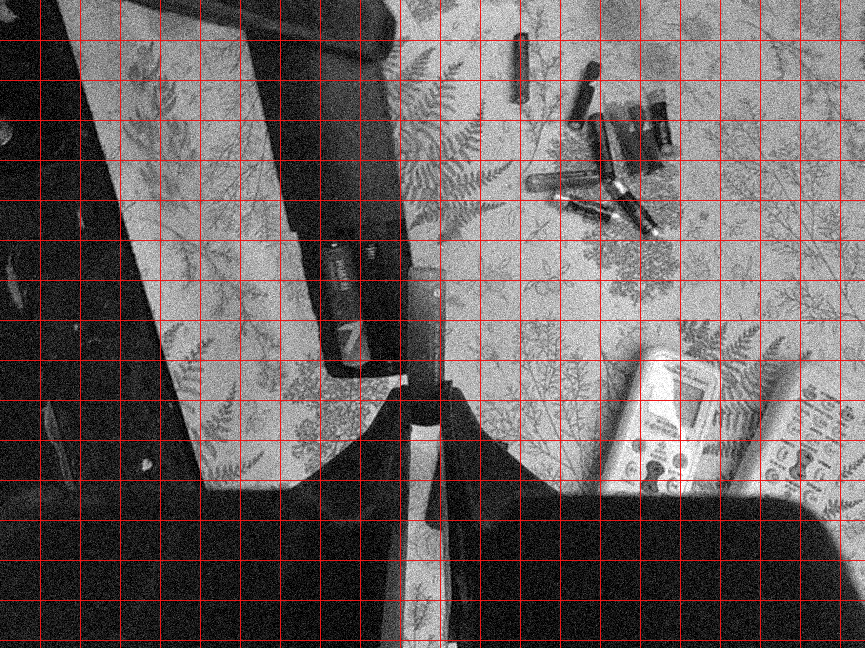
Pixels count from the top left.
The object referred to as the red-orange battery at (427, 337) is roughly 42 mm long.
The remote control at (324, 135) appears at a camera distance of 157 mm.
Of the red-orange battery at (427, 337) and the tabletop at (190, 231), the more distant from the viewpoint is the tabletop.
